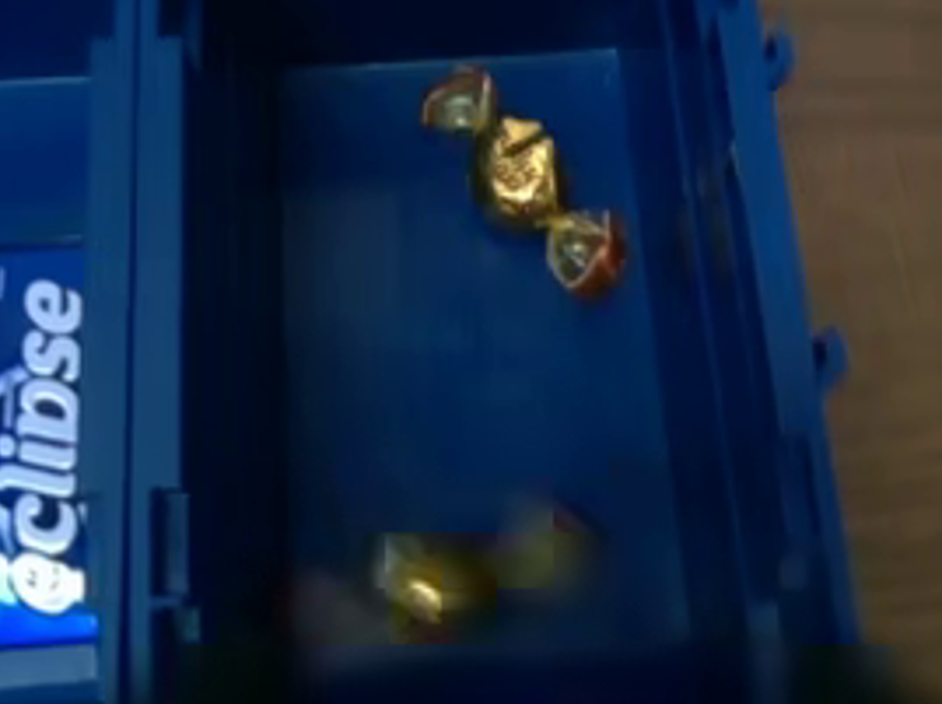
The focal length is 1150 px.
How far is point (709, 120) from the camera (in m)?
0.192
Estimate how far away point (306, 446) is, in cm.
23.5
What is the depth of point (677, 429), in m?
0.229
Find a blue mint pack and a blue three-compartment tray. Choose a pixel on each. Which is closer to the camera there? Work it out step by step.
Blue mint pack: at (19, 499), depth ≈ 20.2 cm
Blue three-compartment tray: at (50, 22), depth ≈ 23.6 cm
Comparison: 20.2 < 23.6
Closer to the camera: blue mint pack
